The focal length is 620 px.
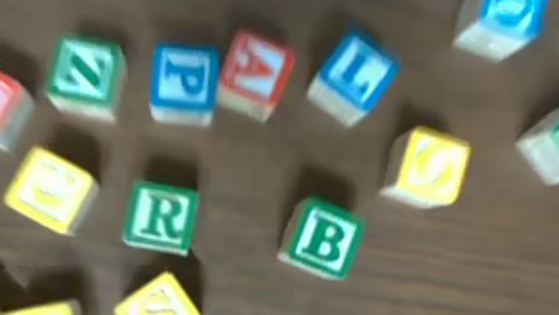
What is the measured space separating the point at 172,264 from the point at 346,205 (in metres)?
0.094

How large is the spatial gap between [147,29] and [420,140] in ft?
0.487

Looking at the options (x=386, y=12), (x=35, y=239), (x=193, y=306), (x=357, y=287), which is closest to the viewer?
(x=193, y=306)

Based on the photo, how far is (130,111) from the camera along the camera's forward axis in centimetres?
31.3

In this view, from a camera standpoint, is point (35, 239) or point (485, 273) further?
point (485, 273)

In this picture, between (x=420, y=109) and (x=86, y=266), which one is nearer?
(x=86, y=266)

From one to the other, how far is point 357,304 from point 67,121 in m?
0.174

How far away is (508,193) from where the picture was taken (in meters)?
0.338

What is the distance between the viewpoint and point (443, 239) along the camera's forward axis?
32.8 cm

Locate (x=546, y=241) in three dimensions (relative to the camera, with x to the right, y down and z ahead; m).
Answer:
(0.141, 0.045, 0.337)

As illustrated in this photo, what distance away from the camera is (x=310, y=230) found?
288 mm

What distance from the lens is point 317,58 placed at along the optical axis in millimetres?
333

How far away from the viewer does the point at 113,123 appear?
0.310 metres

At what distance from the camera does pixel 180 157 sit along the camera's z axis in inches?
12.33

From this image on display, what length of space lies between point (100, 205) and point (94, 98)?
0.183 feet

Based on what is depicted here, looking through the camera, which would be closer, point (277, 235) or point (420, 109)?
point (277, 235)

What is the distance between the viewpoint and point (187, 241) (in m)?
0.278

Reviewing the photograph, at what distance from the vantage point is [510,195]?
0.338 m

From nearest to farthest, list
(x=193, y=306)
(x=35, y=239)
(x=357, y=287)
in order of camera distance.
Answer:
(x=193, y=306) → (x=35, y=239) → (x=357, y=287)

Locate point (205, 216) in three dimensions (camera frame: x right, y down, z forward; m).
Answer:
(-0.038, 0.030, 0.311)

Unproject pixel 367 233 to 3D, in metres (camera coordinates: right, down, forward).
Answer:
(0.044, 0.040, 0.322)

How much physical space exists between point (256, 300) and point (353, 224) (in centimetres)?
6.4

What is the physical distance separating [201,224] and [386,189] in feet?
0.310
